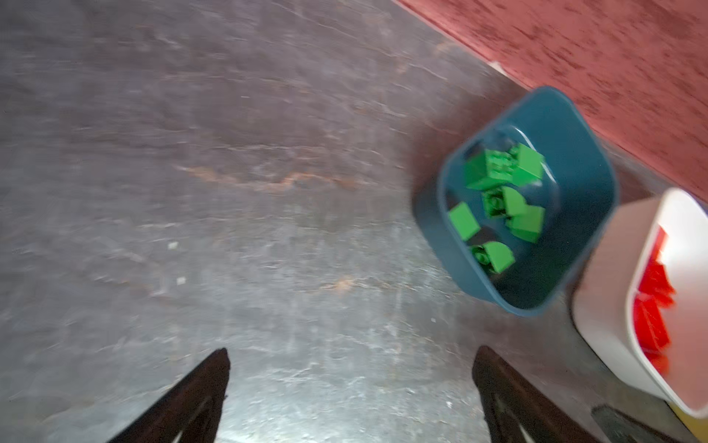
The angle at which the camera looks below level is 70°.
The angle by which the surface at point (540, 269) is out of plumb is 6°.
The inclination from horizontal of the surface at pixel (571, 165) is 84°.
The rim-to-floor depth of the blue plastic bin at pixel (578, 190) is 6.3 centimetres.
